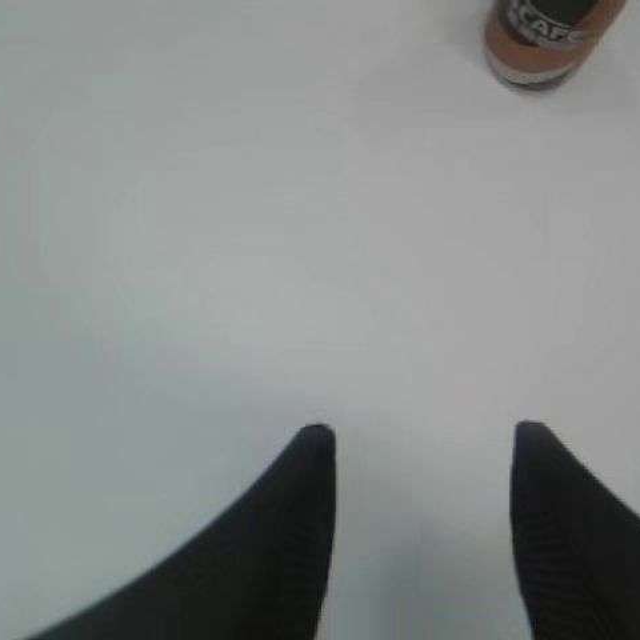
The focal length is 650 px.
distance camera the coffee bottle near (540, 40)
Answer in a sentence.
The coffee bottle near (540, 40) sits about 32.4 cm away.
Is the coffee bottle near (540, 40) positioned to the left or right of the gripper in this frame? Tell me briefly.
Easy: right.
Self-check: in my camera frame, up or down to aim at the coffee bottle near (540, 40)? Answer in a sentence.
The answer is up.
